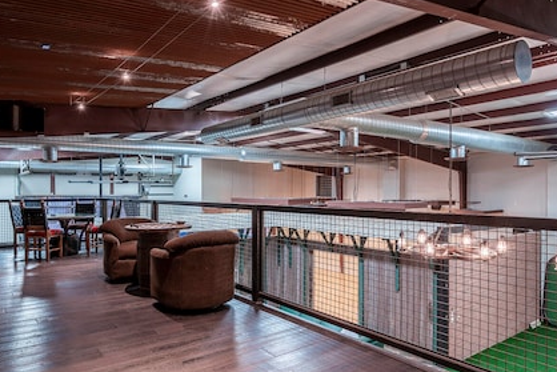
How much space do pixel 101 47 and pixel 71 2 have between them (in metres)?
0.89

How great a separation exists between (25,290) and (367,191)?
1186cm

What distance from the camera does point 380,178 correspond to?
14170 mm

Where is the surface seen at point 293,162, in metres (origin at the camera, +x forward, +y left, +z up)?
(11.35, -0.42, 0.67)

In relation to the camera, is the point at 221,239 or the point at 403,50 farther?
the point at 403,50

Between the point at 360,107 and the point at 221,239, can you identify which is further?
the point at 360,107

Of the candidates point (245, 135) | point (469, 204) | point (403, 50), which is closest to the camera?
point (403, 50)

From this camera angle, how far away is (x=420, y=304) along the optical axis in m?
7.31

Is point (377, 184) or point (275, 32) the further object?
point (377, 184)

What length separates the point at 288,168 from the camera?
16403 millimetres

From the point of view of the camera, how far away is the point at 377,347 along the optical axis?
285cm

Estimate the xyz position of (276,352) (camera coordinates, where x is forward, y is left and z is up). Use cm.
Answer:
(281, 2, -117)

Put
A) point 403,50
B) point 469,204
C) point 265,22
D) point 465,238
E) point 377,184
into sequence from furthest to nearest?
point 377,184 > point 469,204 > point 465,238 > point 403,50 > point 265,22

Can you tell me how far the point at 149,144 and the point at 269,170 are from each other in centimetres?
765

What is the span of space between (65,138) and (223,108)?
10.1 ft

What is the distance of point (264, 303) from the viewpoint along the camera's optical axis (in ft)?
12.8

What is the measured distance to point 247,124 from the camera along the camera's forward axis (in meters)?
6.55

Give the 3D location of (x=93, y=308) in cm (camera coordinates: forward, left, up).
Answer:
(385, 180, -119)

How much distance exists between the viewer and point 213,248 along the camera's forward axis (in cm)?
366

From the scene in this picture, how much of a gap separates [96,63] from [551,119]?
301 inches

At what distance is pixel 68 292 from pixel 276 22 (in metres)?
3.65

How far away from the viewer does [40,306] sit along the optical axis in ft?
13.0

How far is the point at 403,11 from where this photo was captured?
346 cm
